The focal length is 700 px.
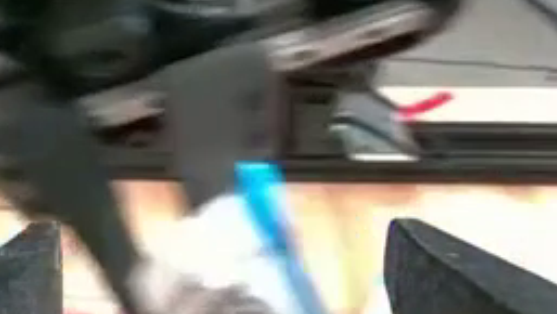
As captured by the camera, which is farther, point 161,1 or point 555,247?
point 555,247

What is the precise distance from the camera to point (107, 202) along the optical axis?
15.9 cm

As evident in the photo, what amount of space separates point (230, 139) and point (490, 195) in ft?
1.461

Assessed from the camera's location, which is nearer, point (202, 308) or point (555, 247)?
point (202, 308)

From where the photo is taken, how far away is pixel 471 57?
2971mm

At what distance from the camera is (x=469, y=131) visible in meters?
0.621

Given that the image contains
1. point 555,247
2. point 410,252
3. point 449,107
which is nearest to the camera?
point 410,252

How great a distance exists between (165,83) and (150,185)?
0.410 metres

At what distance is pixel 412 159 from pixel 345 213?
7.8 centimetres

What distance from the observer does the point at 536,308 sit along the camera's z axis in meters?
0.082

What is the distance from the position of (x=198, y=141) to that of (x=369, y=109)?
46.3 cm

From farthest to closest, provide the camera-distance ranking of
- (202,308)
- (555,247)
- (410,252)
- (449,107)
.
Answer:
(449,107) > (555,247) > (202,308) > (410,252)

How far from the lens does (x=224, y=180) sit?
16.5 cm

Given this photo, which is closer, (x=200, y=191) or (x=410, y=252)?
(x=410, y=252)

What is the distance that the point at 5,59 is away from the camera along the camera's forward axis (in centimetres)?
16.4

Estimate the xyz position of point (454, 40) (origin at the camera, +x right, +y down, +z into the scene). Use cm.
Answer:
(73.8, -50.6, 314.9)

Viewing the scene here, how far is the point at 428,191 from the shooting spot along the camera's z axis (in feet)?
1.882

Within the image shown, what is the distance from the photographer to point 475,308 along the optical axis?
0.087 m

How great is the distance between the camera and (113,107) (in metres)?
0.169

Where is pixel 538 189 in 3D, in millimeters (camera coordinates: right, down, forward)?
(200, 25, 586)

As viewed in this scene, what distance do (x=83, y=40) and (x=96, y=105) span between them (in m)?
0.018

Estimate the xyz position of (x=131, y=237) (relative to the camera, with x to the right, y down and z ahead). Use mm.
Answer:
(-34, 18, 160)

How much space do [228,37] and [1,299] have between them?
4.37 inches
